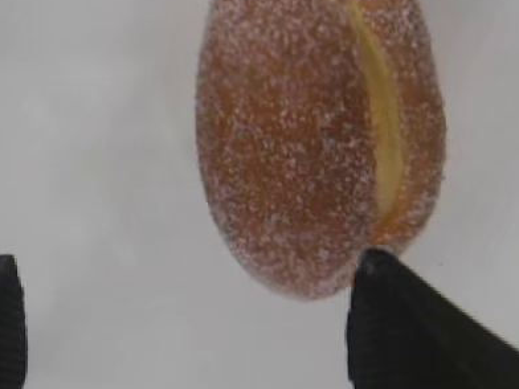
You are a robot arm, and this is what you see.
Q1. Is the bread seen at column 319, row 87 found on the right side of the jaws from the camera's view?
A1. Yep

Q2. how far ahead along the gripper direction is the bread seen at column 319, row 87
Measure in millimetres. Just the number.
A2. 36

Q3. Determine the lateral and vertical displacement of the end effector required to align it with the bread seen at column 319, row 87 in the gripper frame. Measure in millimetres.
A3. 31 to the right, 23 up

